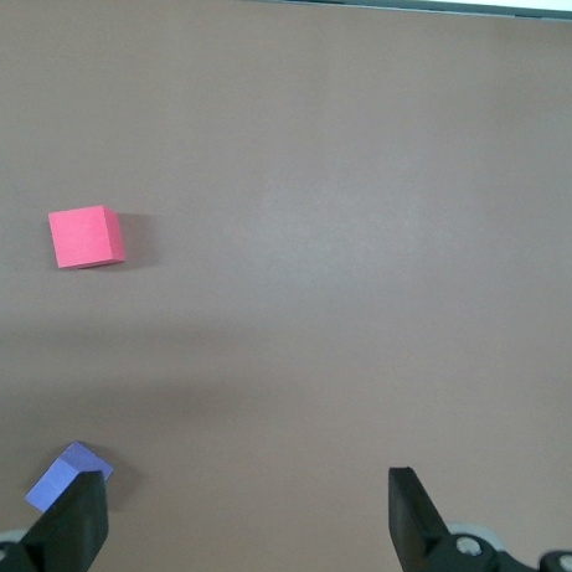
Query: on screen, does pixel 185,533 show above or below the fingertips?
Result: below
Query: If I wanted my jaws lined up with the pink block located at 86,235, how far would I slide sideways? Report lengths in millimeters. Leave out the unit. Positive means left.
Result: +196
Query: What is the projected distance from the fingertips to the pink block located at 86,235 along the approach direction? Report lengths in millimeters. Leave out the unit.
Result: 367
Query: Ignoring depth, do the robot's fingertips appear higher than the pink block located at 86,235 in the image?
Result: no
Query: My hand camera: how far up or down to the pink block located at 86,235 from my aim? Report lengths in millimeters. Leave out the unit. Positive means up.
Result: +88
